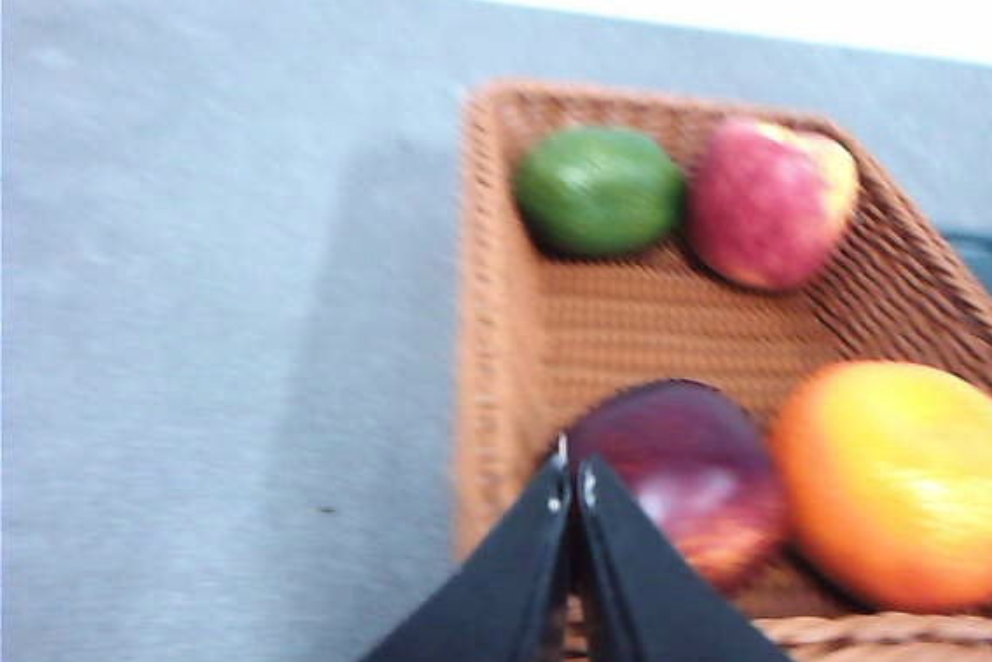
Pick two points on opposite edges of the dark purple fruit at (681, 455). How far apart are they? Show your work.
Physical span ≈ 5.7 cm
Opposite edges: (615, 395), (778, 543)
Span in pixels = sqrt((778 - 615)^2 + (543 - 395)^2) = 220 px
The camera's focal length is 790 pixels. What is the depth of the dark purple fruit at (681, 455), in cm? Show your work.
Distance from the camera = focal length * physical span / span in pixels = 790 * 5.7 / 220 = 20.5 cm
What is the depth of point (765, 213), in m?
0.333
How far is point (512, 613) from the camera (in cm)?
8.1
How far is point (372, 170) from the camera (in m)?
0.428
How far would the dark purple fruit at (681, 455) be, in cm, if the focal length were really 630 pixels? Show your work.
Distance from the camera = focal length * physical span / span in pixels = 630 * 5.7 / 220 = 16.3 cm
